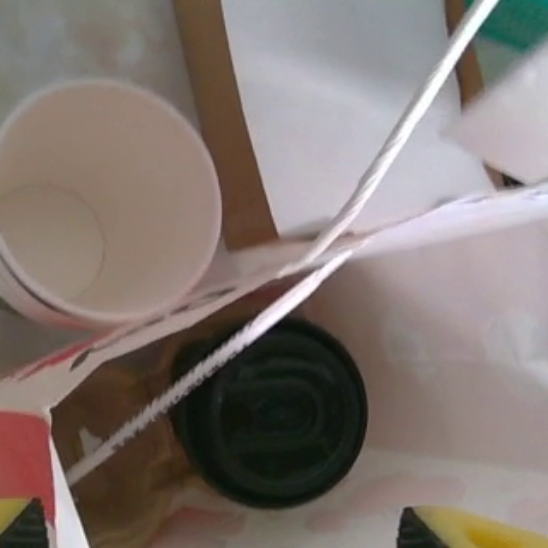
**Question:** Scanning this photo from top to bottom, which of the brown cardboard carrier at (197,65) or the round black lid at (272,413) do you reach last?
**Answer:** The round black lid.

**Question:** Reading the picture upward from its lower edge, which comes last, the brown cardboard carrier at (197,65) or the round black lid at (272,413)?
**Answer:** The brown cardboard carrier.

